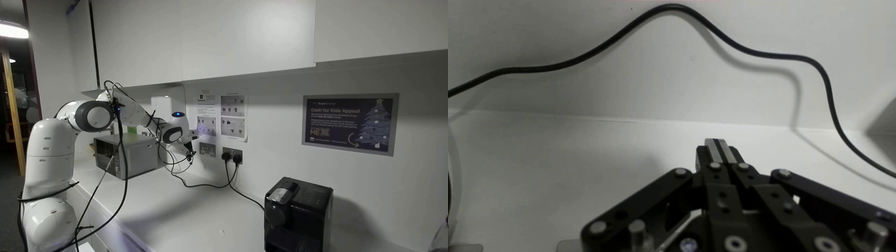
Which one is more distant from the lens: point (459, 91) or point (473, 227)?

point (459, 91)

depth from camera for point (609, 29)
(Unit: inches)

~10.0 inches

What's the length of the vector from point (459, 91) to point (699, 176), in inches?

~11.0 inches

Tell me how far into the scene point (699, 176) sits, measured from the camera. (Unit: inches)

~4.9 inches

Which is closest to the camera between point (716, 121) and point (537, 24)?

point (537, 24)

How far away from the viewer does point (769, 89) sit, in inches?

~13.8 inches

